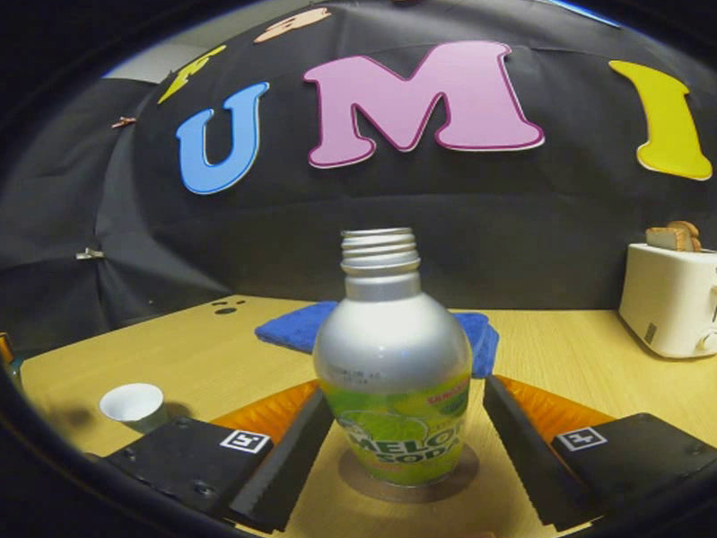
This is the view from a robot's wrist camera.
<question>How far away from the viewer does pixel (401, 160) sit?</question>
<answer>Around 15.0 inches</answer>
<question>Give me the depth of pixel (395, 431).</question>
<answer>Around 3.6 inches</answer>
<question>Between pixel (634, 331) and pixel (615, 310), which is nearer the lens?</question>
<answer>Pixel (634, 331)</answer>
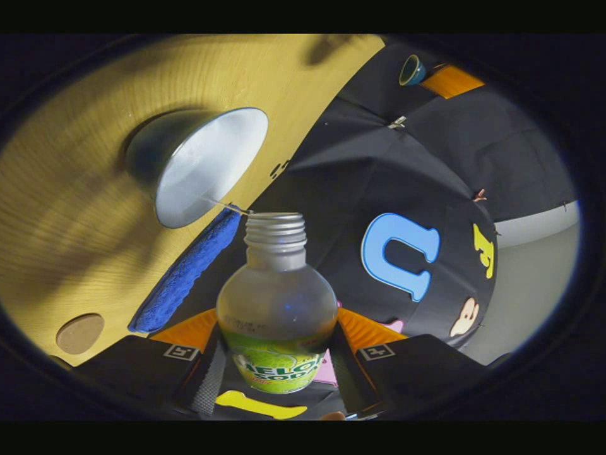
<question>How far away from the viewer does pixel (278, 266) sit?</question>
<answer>Around 3.6 inches</answer>
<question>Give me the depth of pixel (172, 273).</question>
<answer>Around 9.3 inches</answer>
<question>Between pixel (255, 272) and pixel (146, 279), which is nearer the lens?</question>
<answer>Pixel (255, 272)</answer>
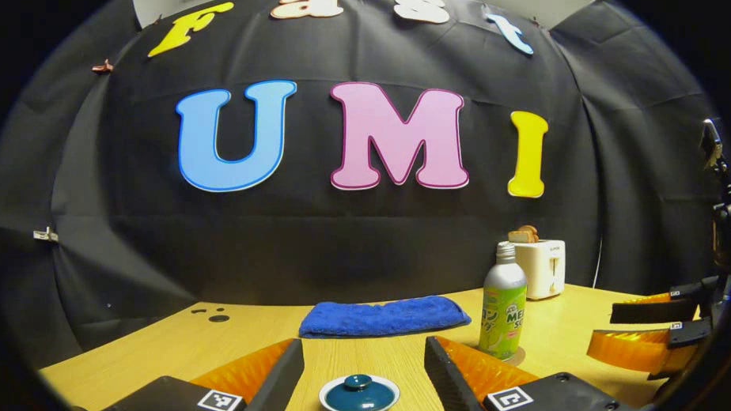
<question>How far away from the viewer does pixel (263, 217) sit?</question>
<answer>Around 23.7 inches</answer>
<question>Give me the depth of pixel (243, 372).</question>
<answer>Around 3.4 inches</answer>
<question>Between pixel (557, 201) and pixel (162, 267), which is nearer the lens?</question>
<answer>Pixel (162, 267)</answer>
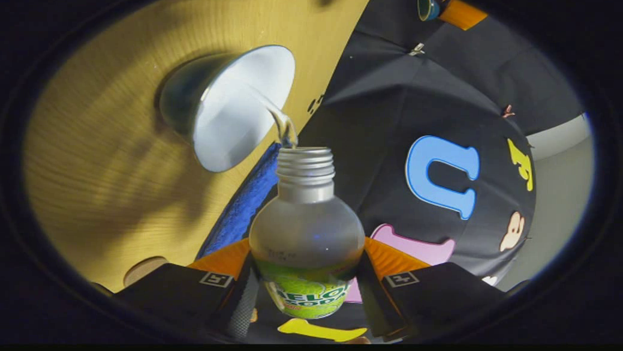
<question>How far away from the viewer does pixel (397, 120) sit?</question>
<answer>Around 21.3 inches</answer>
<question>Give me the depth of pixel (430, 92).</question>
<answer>Around 18.1 inches</answer>
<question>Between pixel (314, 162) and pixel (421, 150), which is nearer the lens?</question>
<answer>Pixel (314, 162)</answer>
